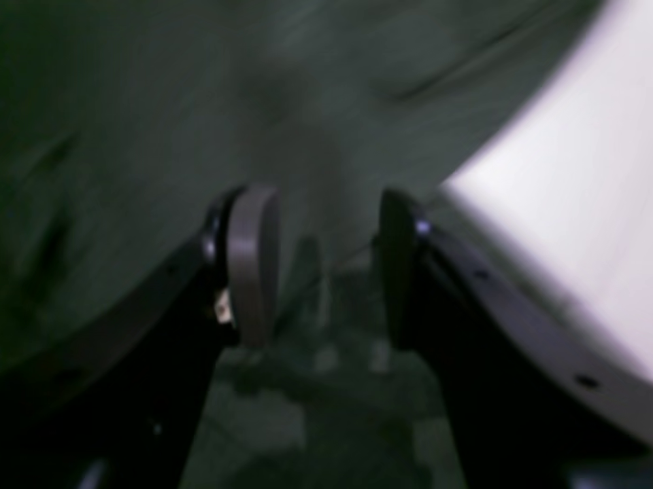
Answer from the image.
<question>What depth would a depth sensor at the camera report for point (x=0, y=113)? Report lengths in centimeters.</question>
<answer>27.2</answer>
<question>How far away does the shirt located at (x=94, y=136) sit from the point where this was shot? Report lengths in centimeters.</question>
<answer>25.6</answer>
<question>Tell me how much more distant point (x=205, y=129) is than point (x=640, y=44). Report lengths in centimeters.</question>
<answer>5.6</answer>
